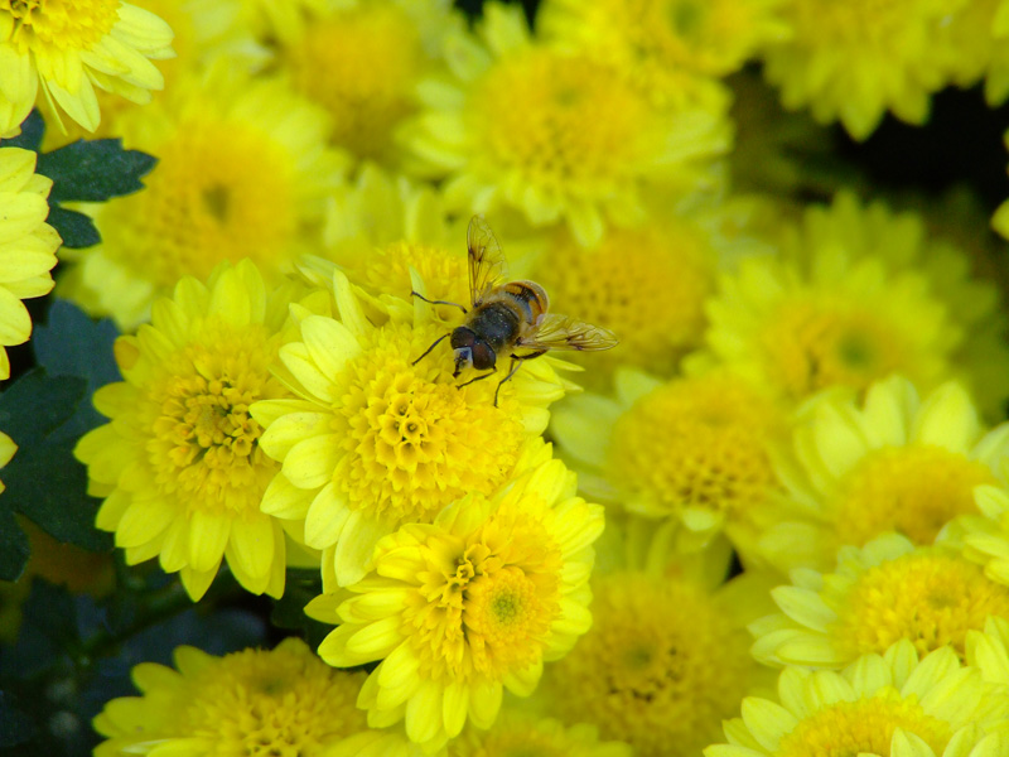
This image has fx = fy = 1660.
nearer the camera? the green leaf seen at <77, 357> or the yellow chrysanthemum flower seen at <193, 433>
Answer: That would be the yellow chrysanthemum flower.
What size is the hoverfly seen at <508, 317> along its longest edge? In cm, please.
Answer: around 2.1 cm
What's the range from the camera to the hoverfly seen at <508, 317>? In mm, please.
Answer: Approximately 179 mm.
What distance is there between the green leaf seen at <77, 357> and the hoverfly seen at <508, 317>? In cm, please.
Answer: Roughly 5.8 cm in a straight line.
